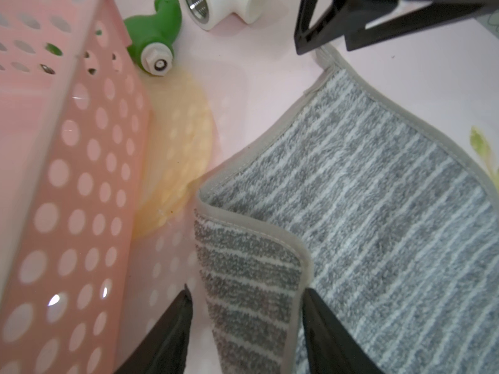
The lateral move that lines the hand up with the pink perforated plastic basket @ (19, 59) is 13.9 cm left.
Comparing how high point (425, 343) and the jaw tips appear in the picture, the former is lower.
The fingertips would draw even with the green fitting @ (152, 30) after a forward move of 11.3 cm.
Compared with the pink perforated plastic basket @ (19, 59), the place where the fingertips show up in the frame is lower.
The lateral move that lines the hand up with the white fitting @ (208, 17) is 3.1 cm left.
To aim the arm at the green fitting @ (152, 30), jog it 6.7 cm left and 11.1 cm up.
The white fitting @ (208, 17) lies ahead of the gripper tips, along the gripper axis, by 14.0 cm.
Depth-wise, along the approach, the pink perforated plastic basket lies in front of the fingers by 8.3 cm.
